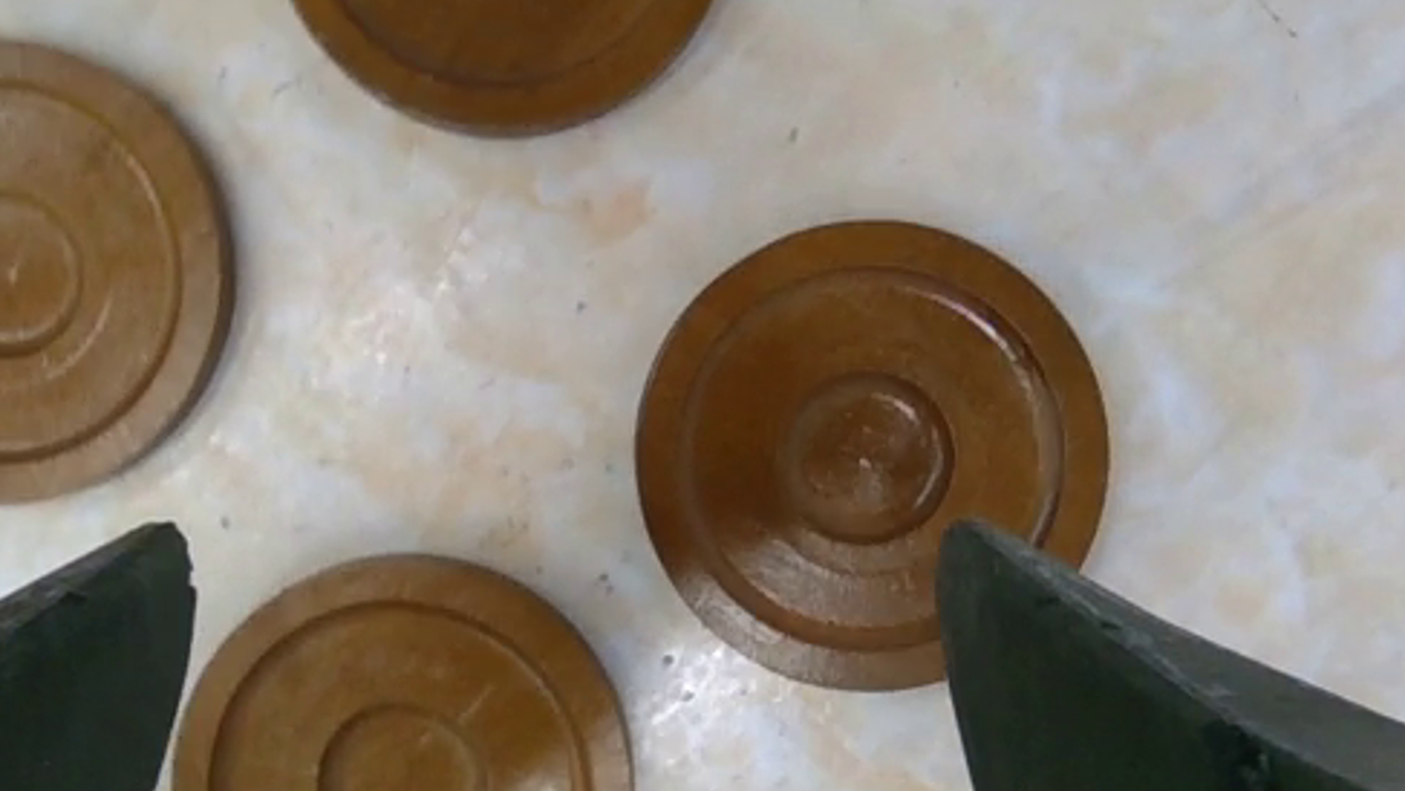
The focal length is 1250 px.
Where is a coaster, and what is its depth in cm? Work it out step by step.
Pixel: (869, 408)
Endpoints: (688, 598), (1043, 295)
Apparent span = sqrt((1043 - 688)**2 + (598 - 295)**2) = 467 px
Physical span ~ 10.8 cm
Depth = focal length * physical span / apparent span = 1250 * 10.8 / 467 = 28.9 cm
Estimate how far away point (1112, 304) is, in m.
0.30
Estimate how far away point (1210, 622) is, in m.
0.30
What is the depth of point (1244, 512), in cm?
29.8
